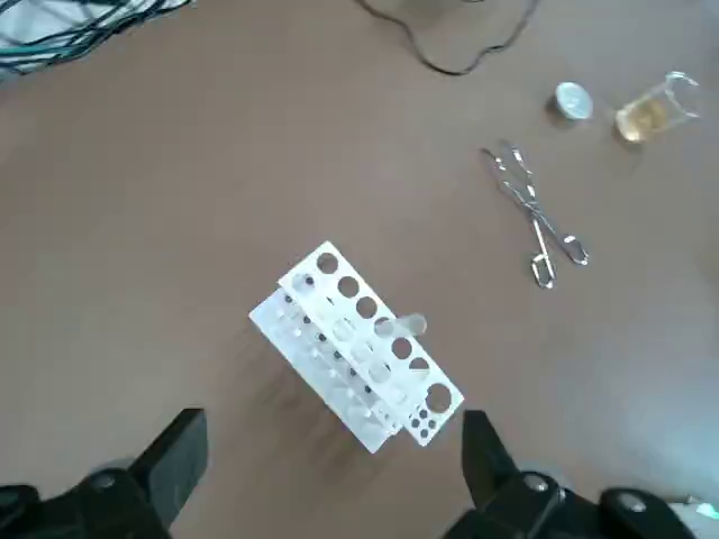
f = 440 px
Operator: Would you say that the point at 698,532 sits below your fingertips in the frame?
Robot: yes
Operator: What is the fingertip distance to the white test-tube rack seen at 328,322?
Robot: 27 cm
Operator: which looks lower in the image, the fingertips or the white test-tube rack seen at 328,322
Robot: the fingertips
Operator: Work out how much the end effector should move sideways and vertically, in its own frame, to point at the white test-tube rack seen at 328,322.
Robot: left 3 cm, then down 3 cm
